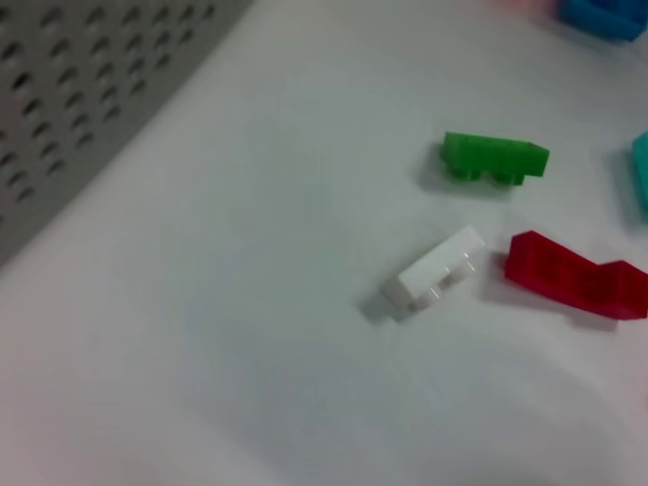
relative to the green brick seen at (x=471, y=155), is the red block seen at (x=611, y=290) down or up in the photo
Down.
To reach the green brick seen at (x=471, y=155), does the red block seen at (x=611, y=290) need to go left or right, judging by the image?
Left.
Does the green brick seen at (x=471, y=155) have a width smaller than 0.03 meters? Yes or no?
Yes.
